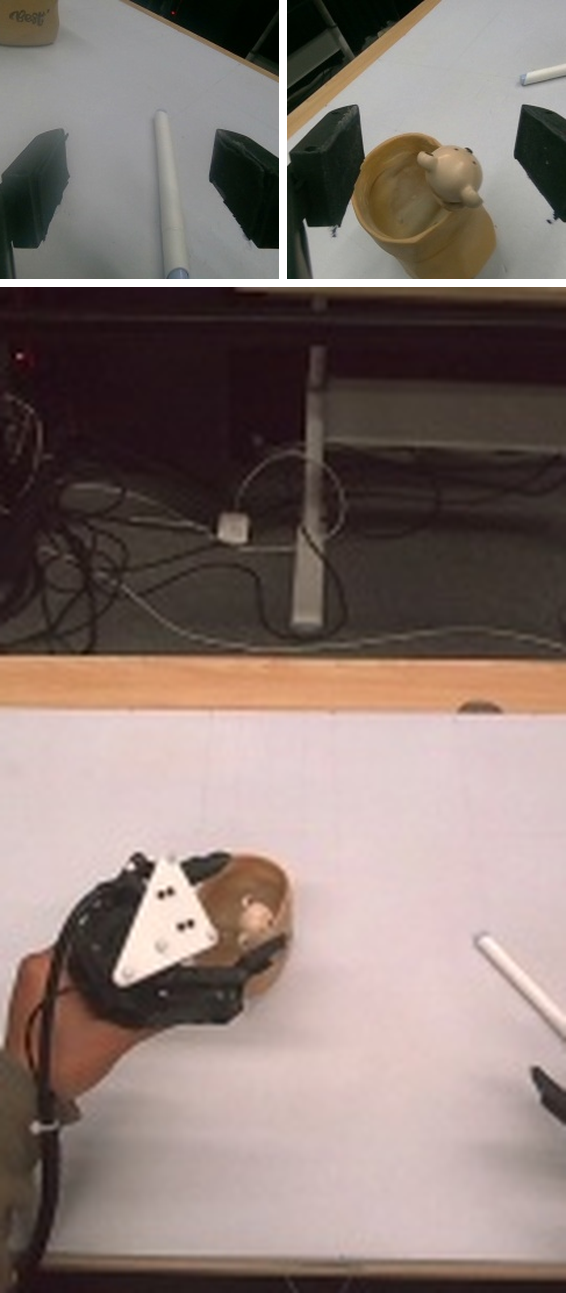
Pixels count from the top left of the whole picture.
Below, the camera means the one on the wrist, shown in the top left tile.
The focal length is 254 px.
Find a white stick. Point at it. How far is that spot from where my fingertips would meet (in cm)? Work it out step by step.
Where the fingertips would meet: pixel (139, 153), depth ≈ 11.2 cm
White stick: pixel (169, 192), depth ≈ 16.1 cm
Ahead = object depth − fingertip depth = 16.1 − 11.2 = 4.9 cm
Right of the fingertips ≈ 2.3 cm
Down from the fingertips ≈ 2.7 cm
Total distance = √(ahead² + right² + down²) = √(4.9² + 2.3² + 2.7²) = 6.0 cm
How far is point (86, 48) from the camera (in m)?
0.303
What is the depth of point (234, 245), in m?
0.156
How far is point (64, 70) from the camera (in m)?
0.255
